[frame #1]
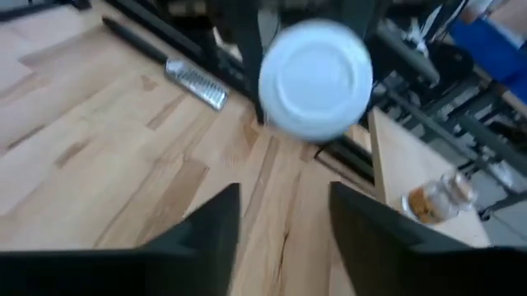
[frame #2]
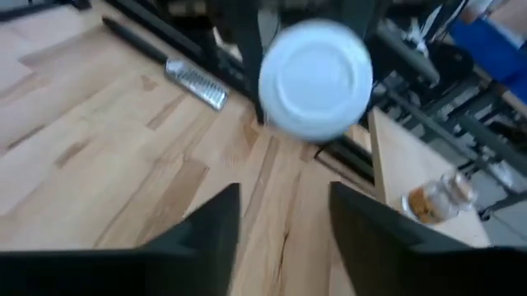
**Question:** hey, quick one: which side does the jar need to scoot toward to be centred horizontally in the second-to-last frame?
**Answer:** left

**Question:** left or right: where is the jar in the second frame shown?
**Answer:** right

